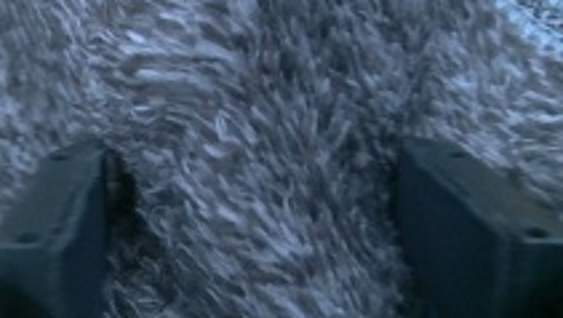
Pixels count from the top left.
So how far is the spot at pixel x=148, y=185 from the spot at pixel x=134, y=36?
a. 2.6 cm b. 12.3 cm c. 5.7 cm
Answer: a
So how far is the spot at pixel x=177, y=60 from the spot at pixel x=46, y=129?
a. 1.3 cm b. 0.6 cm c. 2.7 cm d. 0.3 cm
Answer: c
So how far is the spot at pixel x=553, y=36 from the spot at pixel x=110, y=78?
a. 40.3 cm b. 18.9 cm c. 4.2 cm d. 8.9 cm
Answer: d
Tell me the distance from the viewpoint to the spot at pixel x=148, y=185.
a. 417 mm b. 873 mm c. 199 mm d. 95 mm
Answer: d
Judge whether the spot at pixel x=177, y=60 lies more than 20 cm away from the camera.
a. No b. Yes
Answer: a
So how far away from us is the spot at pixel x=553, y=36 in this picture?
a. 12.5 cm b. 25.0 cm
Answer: a
